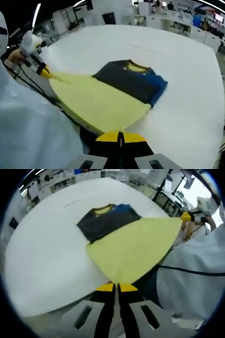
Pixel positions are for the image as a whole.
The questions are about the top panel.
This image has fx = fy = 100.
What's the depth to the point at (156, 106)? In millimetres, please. Its depth is about 318 millimetres.
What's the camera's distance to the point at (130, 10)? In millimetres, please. Looks like 2091 millimetres.
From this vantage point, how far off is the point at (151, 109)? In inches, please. I'd say 12.4 inches.
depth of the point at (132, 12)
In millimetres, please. I'd say 2123 millimetres.
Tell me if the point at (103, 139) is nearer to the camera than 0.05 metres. no
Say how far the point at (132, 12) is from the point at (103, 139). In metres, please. Approximately 2.983 metres.
